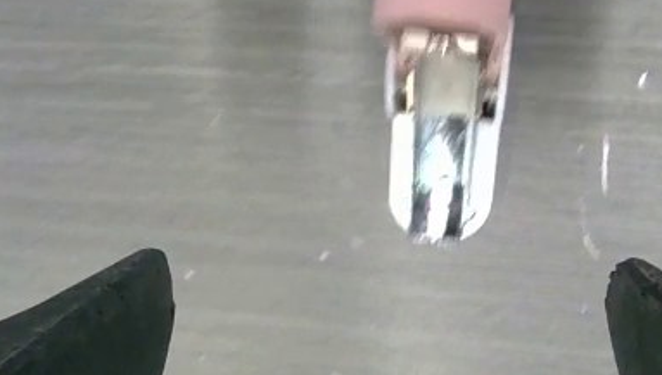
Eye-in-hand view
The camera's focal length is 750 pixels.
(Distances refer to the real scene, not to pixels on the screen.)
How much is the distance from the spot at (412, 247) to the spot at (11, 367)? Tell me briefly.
Looks like 0.140 m.
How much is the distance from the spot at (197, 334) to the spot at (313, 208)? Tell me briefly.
Looks like 0.066 m.
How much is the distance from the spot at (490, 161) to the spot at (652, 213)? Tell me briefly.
Looks like 0.049 m.
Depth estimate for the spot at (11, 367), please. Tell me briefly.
About 0.092 m.
